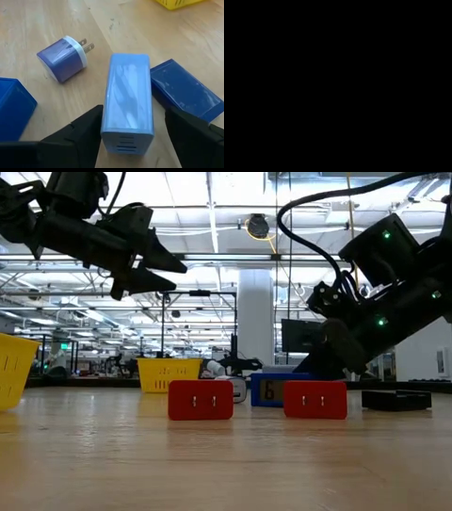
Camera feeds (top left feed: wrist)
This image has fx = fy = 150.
* **the purple plug adapter at (63, 58) depth from viewpoint:** 5.2 inches
* **distance camera to the light blue block at (126, 102):** 3.1 inches
* **point (126, 74) vs point (196, 129) farther:** point (126, 74)
* **point (38, 63) z distance from camera:** 6.7 inches
* **distance from camera to point (62, 72):** 5.4 inches
* **point (21, 7) depth from viewpoint:** 10.1 inches
